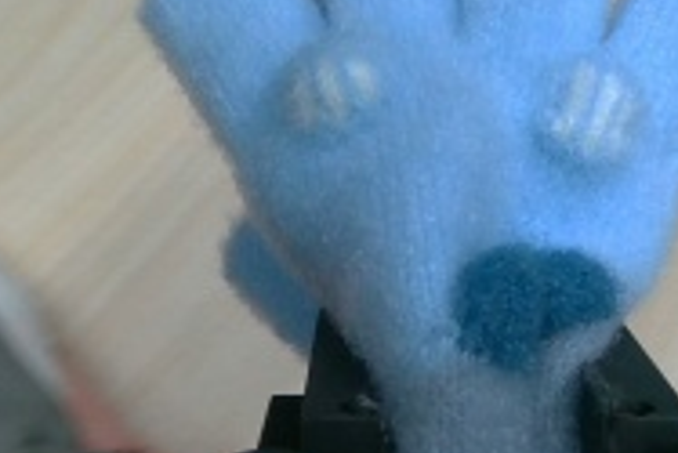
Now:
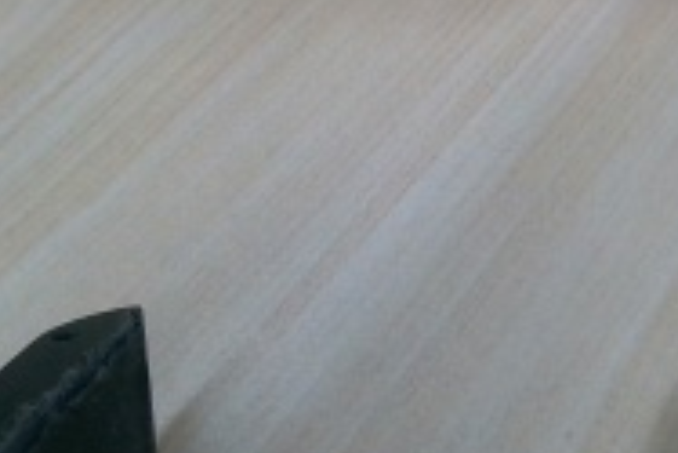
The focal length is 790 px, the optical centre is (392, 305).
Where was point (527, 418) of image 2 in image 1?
out of view
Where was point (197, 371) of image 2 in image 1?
out of view
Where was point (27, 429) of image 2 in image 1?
on the gripper
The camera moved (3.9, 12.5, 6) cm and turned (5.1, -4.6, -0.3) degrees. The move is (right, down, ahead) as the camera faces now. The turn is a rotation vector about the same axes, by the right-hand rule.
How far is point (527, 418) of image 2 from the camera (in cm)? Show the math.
Same point in image 1: out of view, so can't triangulate
Depth by eye: about 10.9 cm
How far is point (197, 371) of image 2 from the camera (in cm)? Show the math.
Same point in image 1: out of view, so can't triangulate
Depth by eye: about 11.2 cm
